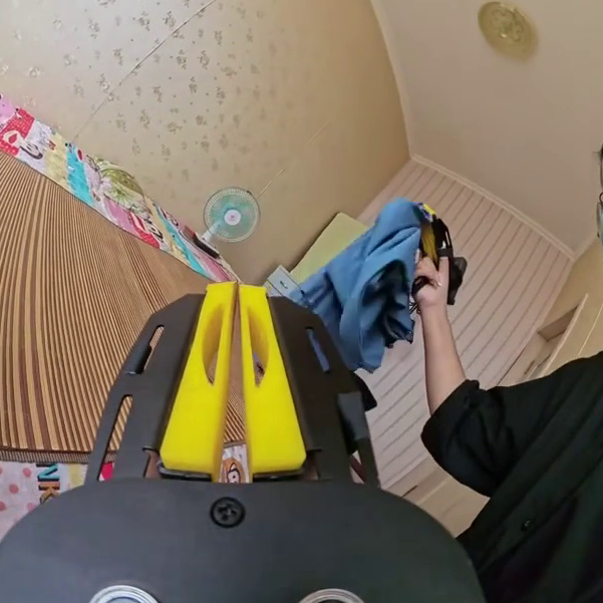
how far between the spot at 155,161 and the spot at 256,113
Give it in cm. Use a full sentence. As the crow flies, the spot at 155,161 to the spot at 256,113 is 82.7 centimeters.
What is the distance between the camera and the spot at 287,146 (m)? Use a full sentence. The distance between the lens and the spot at 287,146 is 2.145 meters.
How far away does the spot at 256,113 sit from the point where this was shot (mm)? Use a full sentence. The spot at 256,113 has a depth from the camera of 1786 millimeters.
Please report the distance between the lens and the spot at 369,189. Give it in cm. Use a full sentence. The spot at 369,189 sits 320.2 centimeters from the camera.
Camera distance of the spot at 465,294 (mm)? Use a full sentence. The spot at 465,294 lies at roughly 2725 millimeters from the camera.
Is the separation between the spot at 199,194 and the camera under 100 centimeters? no
